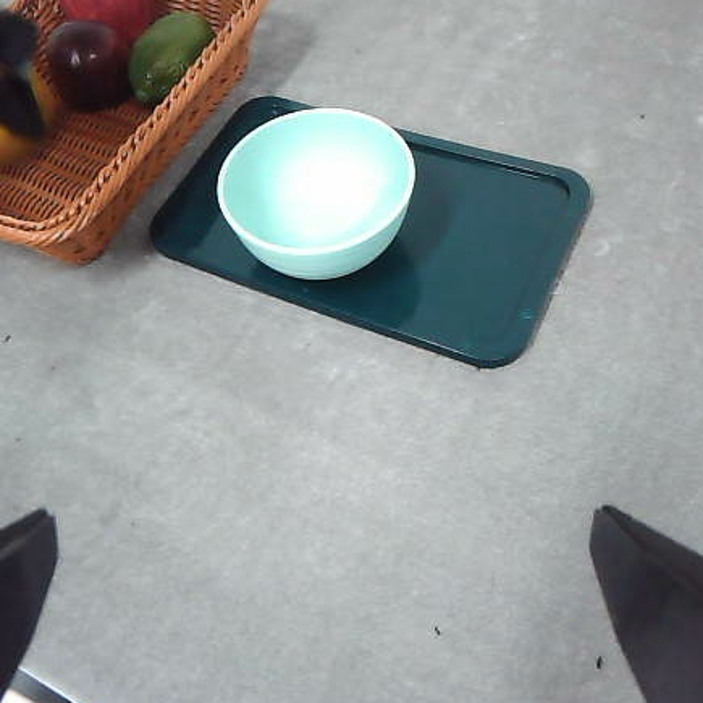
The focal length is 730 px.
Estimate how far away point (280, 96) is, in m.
0.570
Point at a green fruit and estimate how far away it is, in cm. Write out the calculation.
Pixel: (175, 39)
Edges: (132, 89), (197, 15)
Size in the image = sqrt((197 - 132)^2 + (89 - 15)^2) = 98 px
Physical size ≈ 7.3 cm
Distance from the camera = focal length * physical size / size in the image = 730 * 7.3 / 98 = 54.4 cm
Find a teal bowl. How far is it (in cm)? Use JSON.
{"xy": [315, 188], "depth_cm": 48.7}
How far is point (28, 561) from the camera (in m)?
0.113
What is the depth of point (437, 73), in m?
0.562
